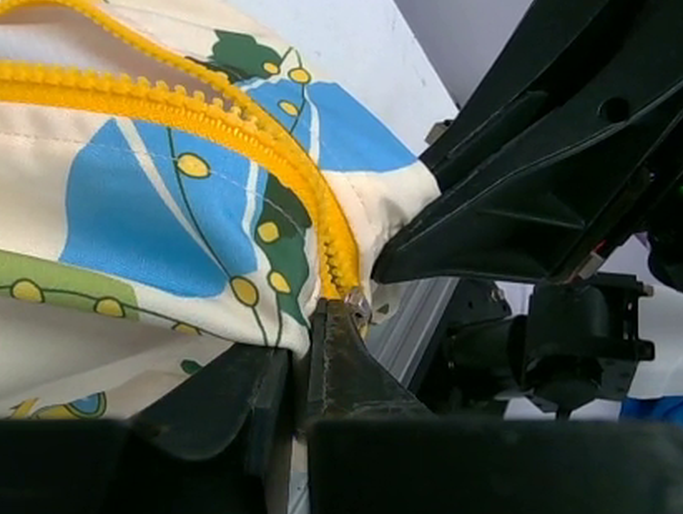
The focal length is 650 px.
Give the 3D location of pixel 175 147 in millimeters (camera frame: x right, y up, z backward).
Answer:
(-31, 21, -121)

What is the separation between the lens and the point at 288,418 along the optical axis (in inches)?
4.60

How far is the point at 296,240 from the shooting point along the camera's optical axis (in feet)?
0.41

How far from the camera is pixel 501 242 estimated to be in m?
0.20

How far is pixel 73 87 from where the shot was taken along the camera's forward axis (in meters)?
0.12

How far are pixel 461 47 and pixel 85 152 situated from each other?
604 mm

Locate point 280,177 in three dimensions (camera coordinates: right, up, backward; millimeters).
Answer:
(-12, 16, -130)

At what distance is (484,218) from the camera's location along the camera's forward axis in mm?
187

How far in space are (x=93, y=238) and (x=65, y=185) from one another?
0.037ft

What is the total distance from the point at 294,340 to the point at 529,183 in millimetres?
102

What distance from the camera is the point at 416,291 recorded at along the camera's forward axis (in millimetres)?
524

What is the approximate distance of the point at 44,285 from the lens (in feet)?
0.37

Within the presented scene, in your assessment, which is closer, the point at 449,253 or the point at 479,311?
the point at 449,253

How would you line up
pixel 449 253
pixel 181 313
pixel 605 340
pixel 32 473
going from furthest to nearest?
pixel 605 340
pixel 449 253
pixel 181 313
pixel 32 473

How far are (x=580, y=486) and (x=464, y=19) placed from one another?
67.0 centimetres

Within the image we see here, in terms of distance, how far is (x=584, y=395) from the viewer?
0.44m

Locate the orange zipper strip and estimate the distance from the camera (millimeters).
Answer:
[160,102], 124 millimeters

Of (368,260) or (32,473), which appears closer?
(32,473)
